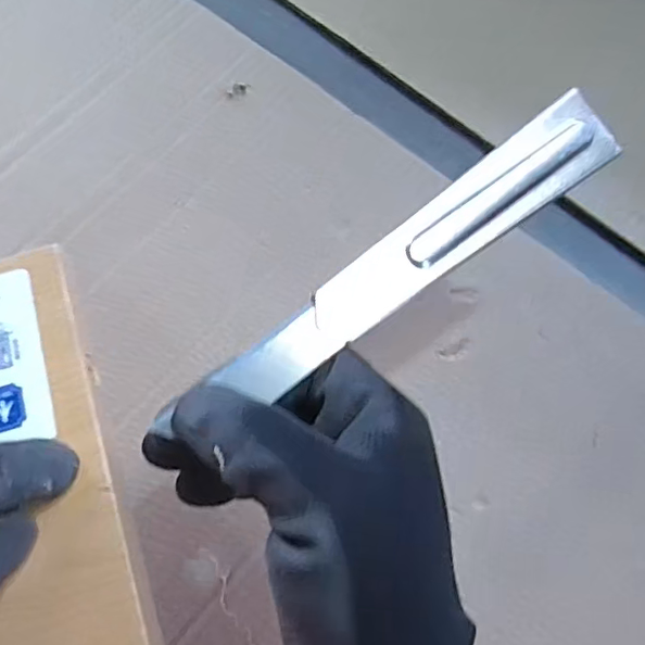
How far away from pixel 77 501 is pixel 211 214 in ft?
0.650

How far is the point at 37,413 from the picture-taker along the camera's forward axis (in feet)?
0.665

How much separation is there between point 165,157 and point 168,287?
0.081 meters

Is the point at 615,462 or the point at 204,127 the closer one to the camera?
the point at 615,462

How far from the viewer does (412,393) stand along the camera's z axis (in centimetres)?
31.6

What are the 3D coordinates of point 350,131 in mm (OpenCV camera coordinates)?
(16, -110, 363)

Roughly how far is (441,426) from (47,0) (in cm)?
35.8

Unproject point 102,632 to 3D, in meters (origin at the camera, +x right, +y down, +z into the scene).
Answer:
(-0.064, 0.090, 0.182)

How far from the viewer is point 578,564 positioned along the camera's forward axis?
0.965ft

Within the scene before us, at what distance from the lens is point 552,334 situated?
1.063ft

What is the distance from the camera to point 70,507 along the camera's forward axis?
192 millimetres

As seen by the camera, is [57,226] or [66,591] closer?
[66,591]

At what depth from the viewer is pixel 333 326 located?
209mm

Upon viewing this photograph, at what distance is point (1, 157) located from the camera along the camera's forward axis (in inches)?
14.13

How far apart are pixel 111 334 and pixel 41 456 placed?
0.146 metres

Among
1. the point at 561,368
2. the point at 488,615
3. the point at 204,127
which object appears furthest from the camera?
the point at 204,127

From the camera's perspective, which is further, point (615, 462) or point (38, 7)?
point (38, 7)

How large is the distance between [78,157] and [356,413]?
0.256 meters

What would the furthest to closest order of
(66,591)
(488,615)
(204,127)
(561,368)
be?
1. (204,127)
2. (561,368)
3. (488,615)
4. (66,591)

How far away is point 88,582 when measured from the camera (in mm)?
186

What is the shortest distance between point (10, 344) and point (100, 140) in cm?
19.3

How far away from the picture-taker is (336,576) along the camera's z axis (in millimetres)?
159

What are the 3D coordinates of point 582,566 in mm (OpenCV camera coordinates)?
(122, 114, 294)
